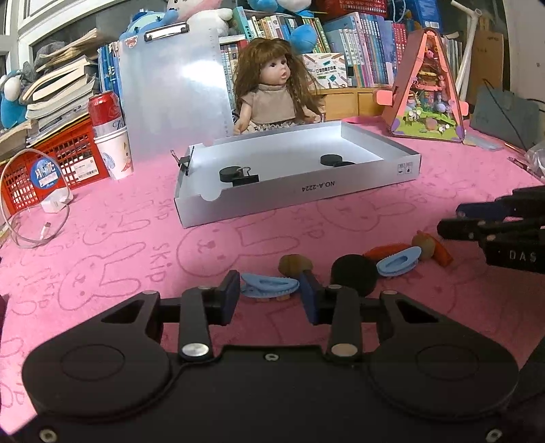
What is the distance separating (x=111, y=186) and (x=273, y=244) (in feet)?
1.257

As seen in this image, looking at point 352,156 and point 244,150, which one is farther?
point 244,150

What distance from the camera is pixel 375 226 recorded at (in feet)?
0.747

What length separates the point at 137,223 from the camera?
28.1cm

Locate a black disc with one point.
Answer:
(354, 273)

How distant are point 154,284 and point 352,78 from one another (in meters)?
0.658

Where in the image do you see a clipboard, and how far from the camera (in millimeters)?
(174, 85), 452 millimeters

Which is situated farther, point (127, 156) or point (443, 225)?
point (127, 156)

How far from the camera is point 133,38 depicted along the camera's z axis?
394 millimetres

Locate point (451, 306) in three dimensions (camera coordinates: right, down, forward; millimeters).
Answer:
(126, 64, 137)

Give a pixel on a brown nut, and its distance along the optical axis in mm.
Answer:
(295,264), 177 mm

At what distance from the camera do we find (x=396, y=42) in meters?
0.580

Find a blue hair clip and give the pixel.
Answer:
[269, 285]

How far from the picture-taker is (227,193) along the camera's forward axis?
0.812 ft

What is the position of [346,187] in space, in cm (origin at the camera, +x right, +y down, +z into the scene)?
(8.5, -3.0, 27.8)

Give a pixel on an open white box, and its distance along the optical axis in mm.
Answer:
(307, 196), 271 mm

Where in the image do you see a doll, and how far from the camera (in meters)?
(273, 92), 0.481 meters

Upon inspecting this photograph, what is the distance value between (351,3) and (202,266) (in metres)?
0.766

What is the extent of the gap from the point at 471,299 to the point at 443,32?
89.5 cm

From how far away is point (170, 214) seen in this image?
290 millimetres

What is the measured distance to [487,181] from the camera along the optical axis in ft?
0.920

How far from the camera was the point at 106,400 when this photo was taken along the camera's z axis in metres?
0.035

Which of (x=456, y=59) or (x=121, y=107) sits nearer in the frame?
(x=121, y=107)
